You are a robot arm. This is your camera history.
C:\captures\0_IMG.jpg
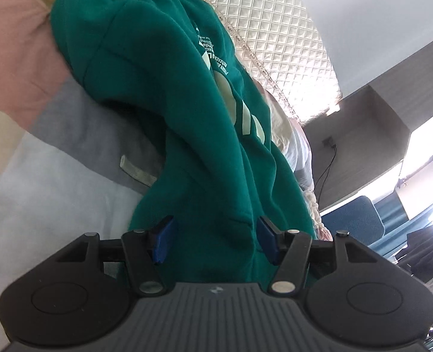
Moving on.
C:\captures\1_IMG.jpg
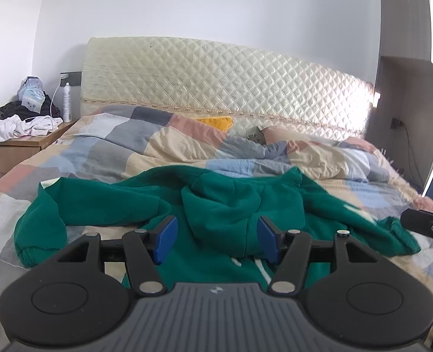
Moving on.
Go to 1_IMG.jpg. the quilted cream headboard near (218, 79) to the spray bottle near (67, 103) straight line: 88.9 centimetres
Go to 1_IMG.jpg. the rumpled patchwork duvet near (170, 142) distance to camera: 80.6 centimetres
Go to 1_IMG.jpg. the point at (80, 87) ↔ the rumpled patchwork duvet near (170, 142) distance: 76.4 centimetres
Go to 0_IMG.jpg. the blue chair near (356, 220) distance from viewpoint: 131.1 centimetres
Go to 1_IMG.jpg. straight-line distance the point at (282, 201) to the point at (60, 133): 110.4 centimetres
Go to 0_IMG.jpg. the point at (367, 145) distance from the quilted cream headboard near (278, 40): 107.6 centimetres
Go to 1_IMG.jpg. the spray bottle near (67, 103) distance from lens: 105.1 centimetres
